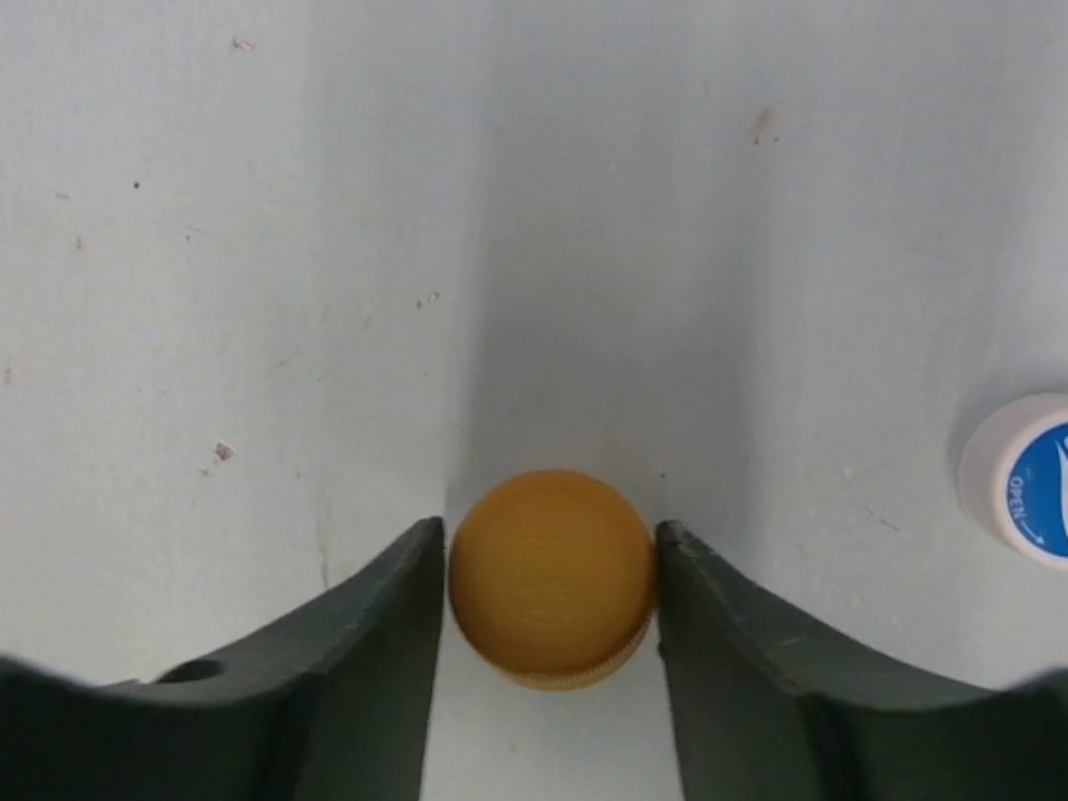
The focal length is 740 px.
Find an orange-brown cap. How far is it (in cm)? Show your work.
Pixel: (553, 576)
Edge pixels: (551, 471), (551, 689)
Size in the image = 689 - 471 = 218 px
True size: about 4.0 cm
Distance = focal length * true size / size in the image = 740 * 4.0 / 218 = 13.6 cm
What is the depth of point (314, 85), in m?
0.151
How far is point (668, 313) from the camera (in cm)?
14.6
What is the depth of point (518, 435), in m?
0.155
